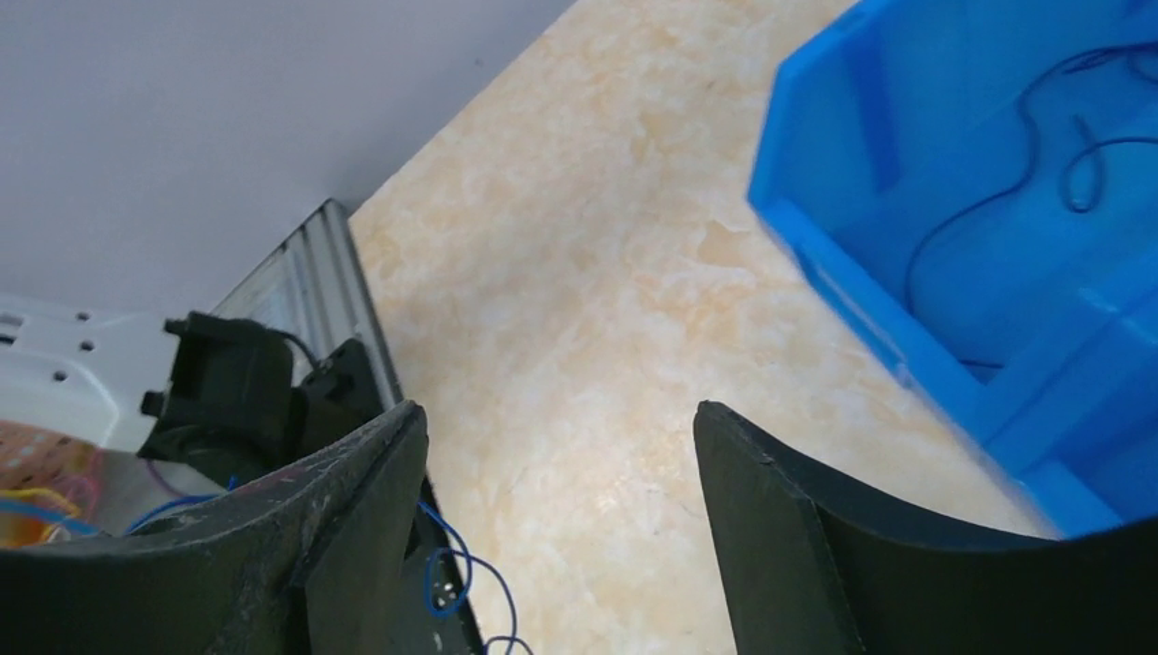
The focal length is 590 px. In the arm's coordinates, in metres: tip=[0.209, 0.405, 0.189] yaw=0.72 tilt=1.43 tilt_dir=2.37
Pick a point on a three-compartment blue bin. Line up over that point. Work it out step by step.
Three-compartment blue bin: at (955, 190)
Going straight down, the gripper lands at: (745, 540)
Error right in the picture ~ 0.132 m
Error up in the picture ~ 0.153 m
Picture right, in the arm's axes = (cos(yaw), sin(yaw)) = (cos(0.72), sin(0.72)) = (0.752, 0.659)
Picture up, in the arm's axes = (-sin(yaw), cos(yaw)) = (-0.659, 0.752)
Move = error right * picture right + error up * picture up = 0.132 * (0.752, 0.659) + 0.153 * (-0.659, 0.752) = (-0.002, 0.202) m
Goal = tip + move = (0.209, 0.405) + (-0.002, 0.202) = (0.207, 0.607) m
Distance to move = sqrt((-0.002)**2 + 0.202**2) = 0.202 m
Lined up before moving (within 0.02 m)? 0.202 >= 0.02, so no
